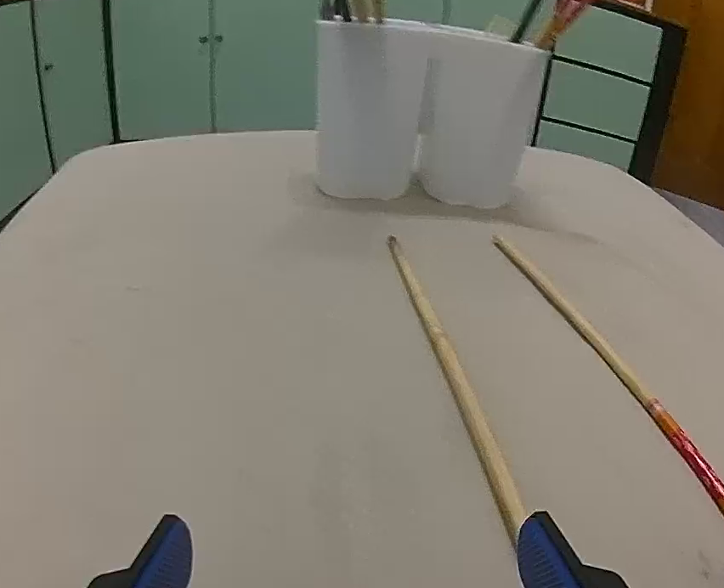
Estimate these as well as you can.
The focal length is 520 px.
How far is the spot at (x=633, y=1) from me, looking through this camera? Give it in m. 1.517 metres
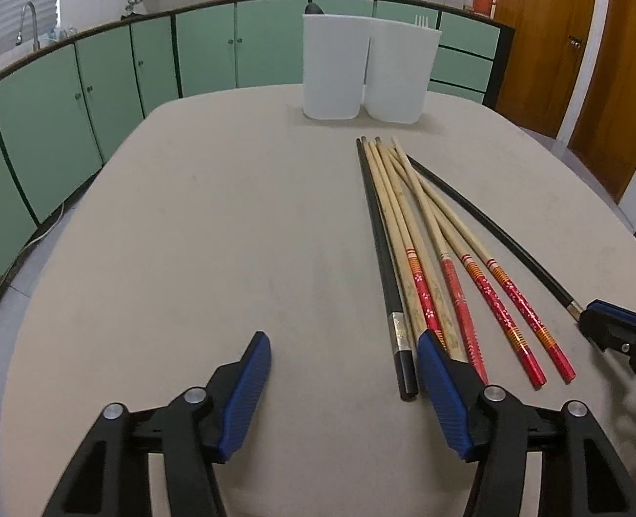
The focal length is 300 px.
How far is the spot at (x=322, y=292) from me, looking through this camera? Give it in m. 0.152 metres
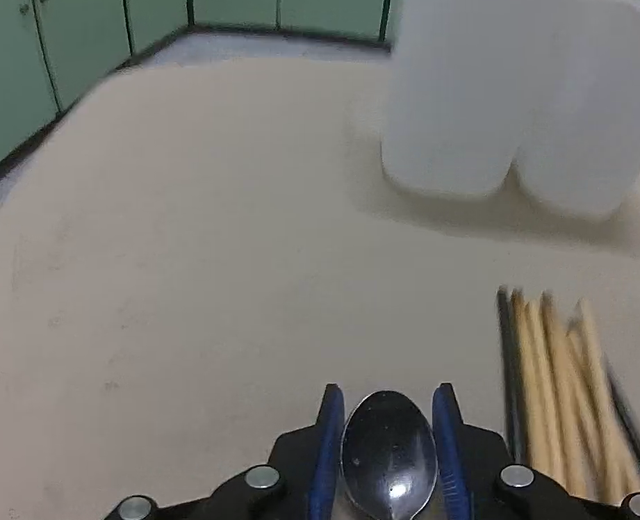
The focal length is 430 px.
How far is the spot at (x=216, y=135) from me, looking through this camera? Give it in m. 0.239 metres
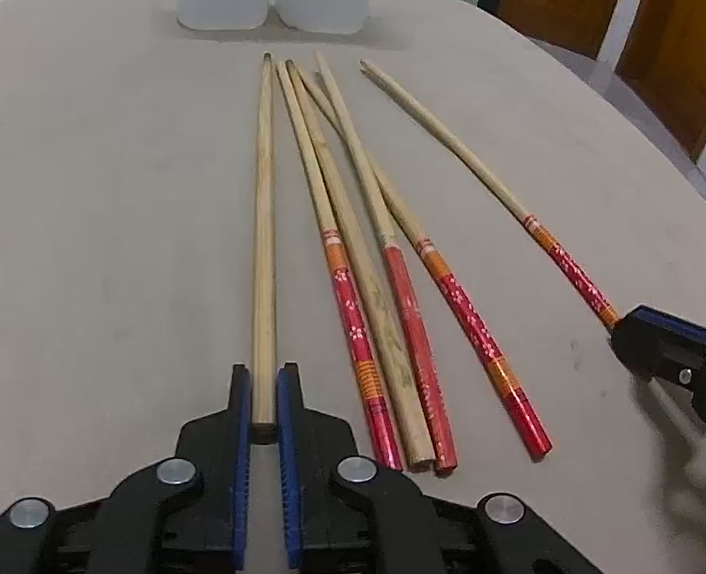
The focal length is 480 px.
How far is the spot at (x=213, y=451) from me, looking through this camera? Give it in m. 0.087 metres
